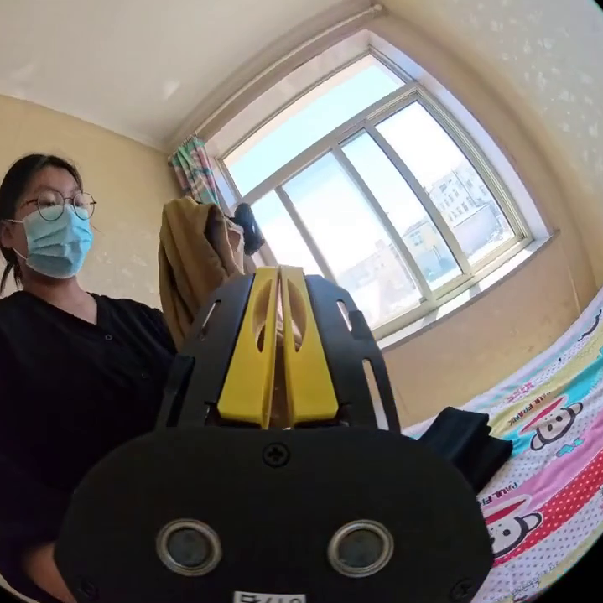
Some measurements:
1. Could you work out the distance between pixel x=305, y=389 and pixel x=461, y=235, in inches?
59.3 inches
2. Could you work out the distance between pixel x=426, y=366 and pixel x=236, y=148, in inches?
82.1 inches
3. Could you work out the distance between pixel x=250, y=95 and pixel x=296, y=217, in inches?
41.4 inches
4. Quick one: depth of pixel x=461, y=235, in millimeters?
1171 millimeters
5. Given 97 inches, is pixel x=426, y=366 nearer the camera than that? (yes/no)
yes
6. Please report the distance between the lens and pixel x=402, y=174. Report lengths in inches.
48.4 inches
